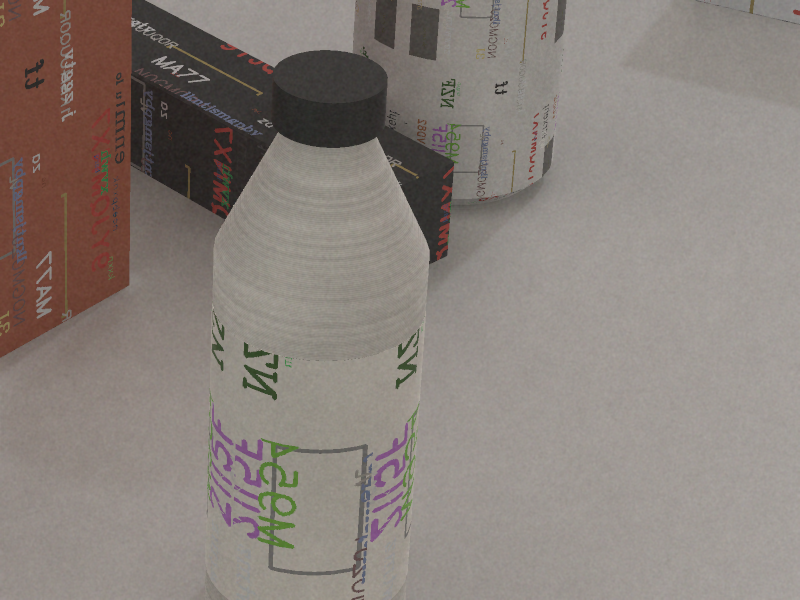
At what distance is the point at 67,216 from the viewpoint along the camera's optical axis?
95.6 cm

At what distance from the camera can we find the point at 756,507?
0.908m

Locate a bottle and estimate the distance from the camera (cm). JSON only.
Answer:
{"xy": [316, 352], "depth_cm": 77.5}

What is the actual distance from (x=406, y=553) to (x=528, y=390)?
0.135 m

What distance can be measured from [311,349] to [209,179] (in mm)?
272

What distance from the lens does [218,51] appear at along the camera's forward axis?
1.066 metres

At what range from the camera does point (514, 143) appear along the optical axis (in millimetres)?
1046

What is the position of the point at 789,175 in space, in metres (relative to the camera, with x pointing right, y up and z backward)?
(0.144, 0.046, -1.091)

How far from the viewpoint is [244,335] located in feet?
2.562

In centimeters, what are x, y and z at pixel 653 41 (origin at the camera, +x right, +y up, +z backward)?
(10.2, 10.4, -118.0)

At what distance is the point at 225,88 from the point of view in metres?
1.041

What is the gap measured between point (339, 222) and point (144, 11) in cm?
34.5

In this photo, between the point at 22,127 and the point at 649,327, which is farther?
the point at 649,327

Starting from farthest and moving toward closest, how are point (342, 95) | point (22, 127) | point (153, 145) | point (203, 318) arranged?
point (153, 145), point (203, 318), point (22, 127), point (342, 95)

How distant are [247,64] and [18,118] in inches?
6.18

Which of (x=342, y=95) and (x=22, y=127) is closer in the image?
(x=342, y=95)

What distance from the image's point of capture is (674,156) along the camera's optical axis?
3.605 ft

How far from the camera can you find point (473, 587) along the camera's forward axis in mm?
865
